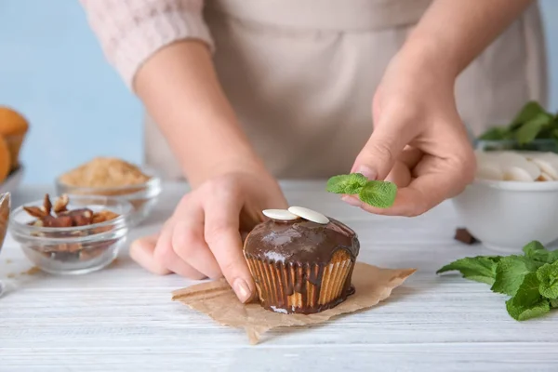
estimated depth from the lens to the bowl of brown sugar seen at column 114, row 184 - 913 mm
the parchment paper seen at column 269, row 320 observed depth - 668 mm
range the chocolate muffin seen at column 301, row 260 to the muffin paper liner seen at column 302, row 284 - 15 mm
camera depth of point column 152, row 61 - 876 mm
